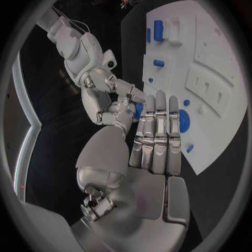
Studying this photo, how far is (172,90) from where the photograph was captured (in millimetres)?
194

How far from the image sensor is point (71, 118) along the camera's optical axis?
1.003 meters

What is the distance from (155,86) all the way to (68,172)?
0.914 metres

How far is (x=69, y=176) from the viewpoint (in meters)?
0.495

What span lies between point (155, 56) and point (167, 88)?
0.113 metres

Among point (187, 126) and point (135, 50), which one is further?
point (135, 50)

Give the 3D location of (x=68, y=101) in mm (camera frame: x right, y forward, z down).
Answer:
(-1171, 1112, -404)

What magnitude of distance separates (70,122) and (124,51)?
1.128m

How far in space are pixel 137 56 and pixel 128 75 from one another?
178 mm

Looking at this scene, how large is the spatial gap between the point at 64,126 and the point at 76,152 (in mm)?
556

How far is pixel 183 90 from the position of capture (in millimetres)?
156

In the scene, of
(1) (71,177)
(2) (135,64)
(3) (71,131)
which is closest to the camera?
(2) (135,64)

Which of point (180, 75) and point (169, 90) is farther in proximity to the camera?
point (169, 90)

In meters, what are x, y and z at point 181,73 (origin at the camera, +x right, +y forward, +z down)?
(0.157, 0.147, -0.122)

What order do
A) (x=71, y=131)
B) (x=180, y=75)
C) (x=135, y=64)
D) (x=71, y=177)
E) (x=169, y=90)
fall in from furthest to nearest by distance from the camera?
(x=71, y=131) → (x=71, y=177) → (x=135, y=64) → (x=169, y=90) → (x=180, y=75)

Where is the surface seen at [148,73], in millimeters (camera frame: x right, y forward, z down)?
(93, 270, -183)

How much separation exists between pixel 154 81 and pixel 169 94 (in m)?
0.075

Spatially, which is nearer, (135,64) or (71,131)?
(135,64)

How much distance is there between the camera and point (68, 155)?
24.56 inches

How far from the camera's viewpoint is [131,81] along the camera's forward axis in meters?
0.472

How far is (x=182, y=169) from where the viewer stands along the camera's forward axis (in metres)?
0.215

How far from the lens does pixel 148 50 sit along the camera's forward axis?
23.3cm

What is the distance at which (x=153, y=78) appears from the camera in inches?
9.82
